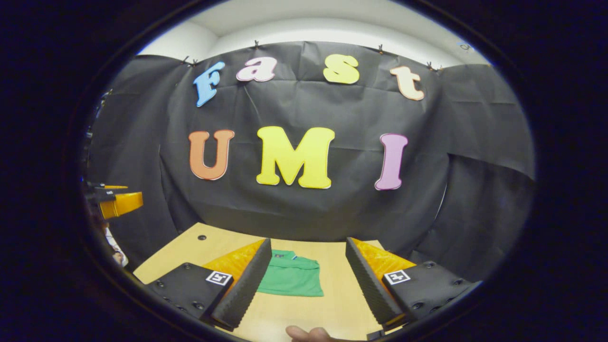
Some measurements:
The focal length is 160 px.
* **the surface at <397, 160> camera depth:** 64.0cm
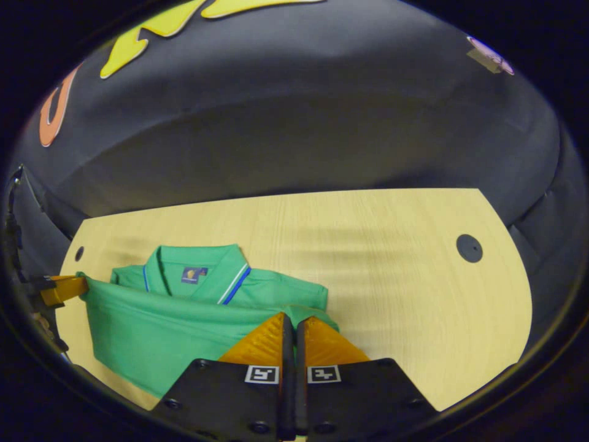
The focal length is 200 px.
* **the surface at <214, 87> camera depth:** 16.6cm
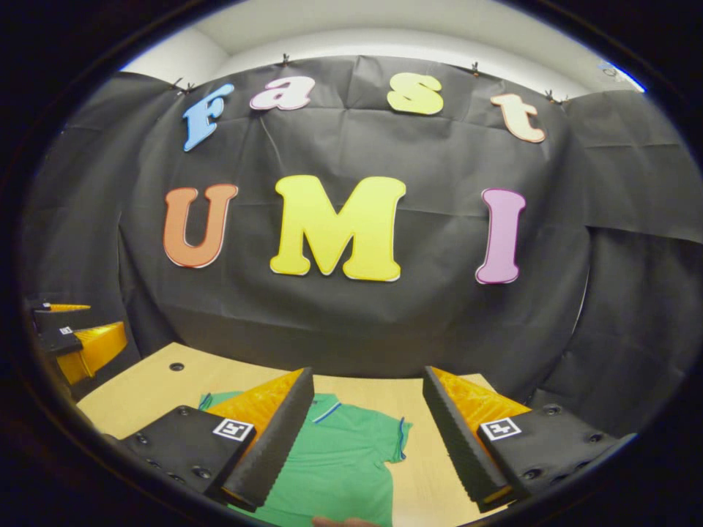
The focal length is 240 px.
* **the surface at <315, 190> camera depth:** 62.4cm
